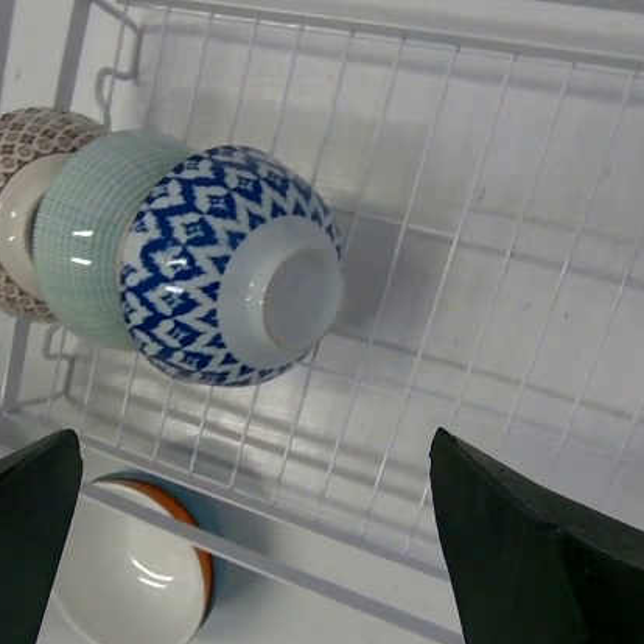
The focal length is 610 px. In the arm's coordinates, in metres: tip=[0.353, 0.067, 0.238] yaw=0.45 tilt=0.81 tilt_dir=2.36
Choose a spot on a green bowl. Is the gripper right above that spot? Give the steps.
Green bowl: pixel (91, 206)
Where the gripper would land: (397, 358)
Error right in the picture ≈ -0.111 m
Error up in the picture ≈ 0.076 m
Picture right, in the arm's axes = (cos(yaw), sin(yaw)) = (cos(0.45), sin(0.45)) = (0.900, 0.435)
Picture up, in the arm's axes = (-sin(yaw), cos(yaw)) = (-0.435, 0.900)
Move = error right · picture right + error up · picture up = -0.111 · (0.900, 0.435) + 0.076 · (-0.435, 0.900) = (-0.133, 0.020) m
New position = tip + move = (0.353, 0.067) + (-0.133, 0.020) = (0.220, 0.087) m
Length of the move = √((-0.133)² + 0.020²) = 0.134 m
Lined up (within 0.02 m)? 0.134 ≥ 0.02, so no
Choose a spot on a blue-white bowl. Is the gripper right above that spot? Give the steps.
Blue-white bowl: pixel (232, 280)
Where the gripper would land: (397, 358)
Error right in the picture ≈ -0.047 m
Error up in the picture ≈ 0.043 m
Picture right, in the arm's axes = (cos(yaw), sin(yaw)) = (cos(0.45), sin(0.45)) = (0.900, 0.435)
Picture up, in the arm's axes = (-sin(yaw), cos(yaw)) = (-0.435, 0.900)
Move = error right · picture right + error up · picture up = -0.047 · (0.900, 0.435) + 0.043 · (-0.435, 0.900) = (-0.061, 0.018) m
New position = tip + move = (0.353, 0.067) + (-0.061, 0.018) = (0.292, 0.085) m
Length of the move = √((-0.061)² + 0.018²) = 0.064 m
Lined up (within 0.02 m)? 0.064 ≥ 0.02, so no
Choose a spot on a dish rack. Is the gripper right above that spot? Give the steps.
Dish rack: pixel (543, 201)
Where the gripper would land: (397, 358)
Error right in the picture ≈ 0.076 m
Error up in the picture ≈ 0.088 m
Picture right, in the arm's axes = (cos(yaw), sin(yaw)) = (cos(0.45), sin(0.45)) = (0.900, 0.435)
Picture up, in the arm's axes = (-sin(yaw), cos(yaw)) = (-0.435, 0.900)
Move = error right · picture right + error up · picture up = 0.076 · (0.900, 0.435) + 0.088 · (-0.435, 0.900) = (0.030, 0.112) m
New position = tip + move = (0.353, 0.067) + (0.030, 0.112) = (0.383, 0.179) m
Length of the move = √(0.030² + 0.112²) = 0.116 m
Lined up (within 0.02 m)? 0.116 ≥ 0.02, so no
